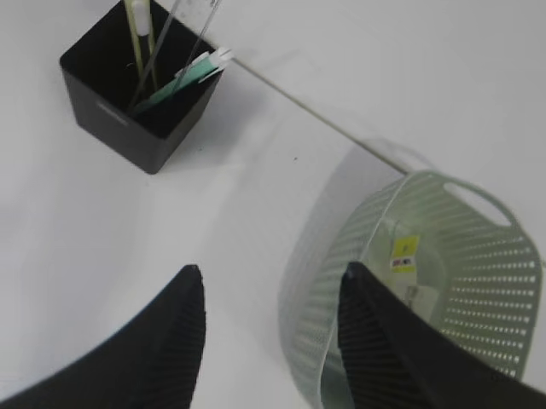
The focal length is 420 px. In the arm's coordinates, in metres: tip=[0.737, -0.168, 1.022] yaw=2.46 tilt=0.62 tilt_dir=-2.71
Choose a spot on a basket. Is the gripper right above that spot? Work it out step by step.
Basket: pixel (463, 266)
Going straight down, the gripper lands at: (179, 252)
Offset right in the picture ≈ 0.261 m
Offset up in the picture ≈ -0.017 m
Picture right, in the arm's axes = (cos(yaw), sin(yaw)) = (cos(2.46), sin(2.46)) = (-0.777, 0.630)
Picture up, in the arm's axes = (-sin(yaw), cos(yaw)) = (-0.630, -0.777)
Move = offset right × picture right + offset up × picture up = 0.261 × (-0.777, 0.630) + (-0.017) × (-0.630, -0.777) = (-0.192, 0.178) m
Target = tip + move = (0.737, -0.168) + (-0.192, 0.178) = (0.545, 0.010) m
Distance to move = √((-0.192)² + 0.178²) = 0.262 m
Lined up (within 0.02 m)? 0.262 ≥ 0.02, so no
